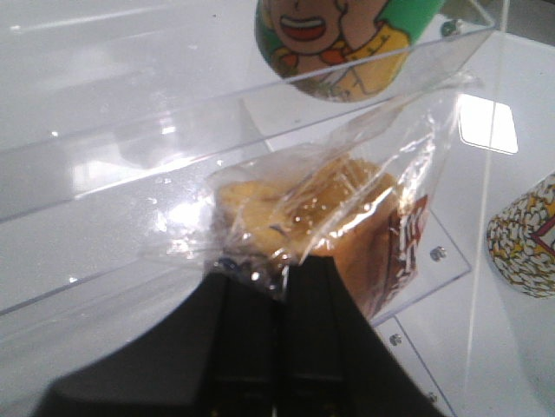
[INFO] 3D distance between the spot at [126, 203] and the spot at [104, 312]: 84 mm
[INFO] the spot at [104, 312] depth from viewpoint: 295 mm
[INFO] shallower of the spot at [479, 257] and the spot at [126, 203]: The spot at [126, 203]
[INFO] point-to-point distance the spot at [289, 342]–the spot at [311, 76]: 107 mm
